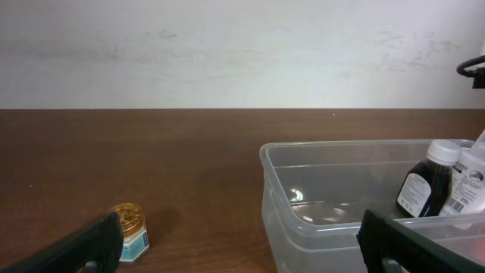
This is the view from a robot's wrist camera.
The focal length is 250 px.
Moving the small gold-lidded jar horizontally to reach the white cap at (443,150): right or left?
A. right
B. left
A
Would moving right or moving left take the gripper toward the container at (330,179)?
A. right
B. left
A
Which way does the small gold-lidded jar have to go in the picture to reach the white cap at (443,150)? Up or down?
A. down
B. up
B
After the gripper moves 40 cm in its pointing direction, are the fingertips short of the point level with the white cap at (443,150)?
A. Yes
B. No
B
